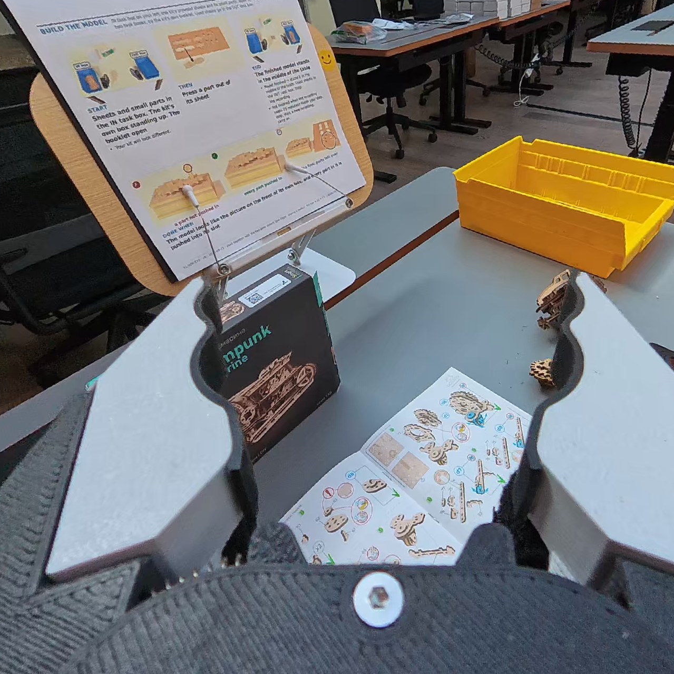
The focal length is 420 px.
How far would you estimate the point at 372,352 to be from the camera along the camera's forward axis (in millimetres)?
546

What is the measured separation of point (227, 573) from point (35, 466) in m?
0.043

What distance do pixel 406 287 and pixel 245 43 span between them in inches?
14.38

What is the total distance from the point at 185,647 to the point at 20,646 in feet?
0.070

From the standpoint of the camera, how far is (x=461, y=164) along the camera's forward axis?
8.904 feet

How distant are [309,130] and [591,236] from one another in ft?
1.336

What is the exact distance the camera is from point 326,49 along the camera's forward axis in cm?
51.9

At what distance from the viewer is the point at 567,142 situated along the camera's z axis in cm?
276.1

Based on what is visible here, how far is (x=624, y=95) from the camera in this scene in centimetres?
178.3

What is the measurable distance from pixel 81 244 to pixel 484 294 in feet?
3.982

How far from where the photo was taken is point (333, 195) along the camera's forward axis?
0.553 m

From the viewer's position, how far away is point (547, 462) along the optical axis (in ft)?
0.222

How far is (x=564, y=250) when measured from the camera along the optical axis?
1.938 ft

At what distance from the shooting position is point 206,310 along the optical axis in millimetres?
120

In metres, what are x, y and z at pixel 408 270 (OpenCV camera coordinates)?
(0.120, -0.109, 0.662)

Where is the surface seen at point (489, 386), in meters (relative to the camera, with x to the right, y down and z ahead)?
(0.179, 0.055, 0.474)

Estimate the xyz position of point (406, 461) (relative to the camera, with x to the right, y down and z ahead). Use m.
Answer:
(0.073, 0.121, 0.424)
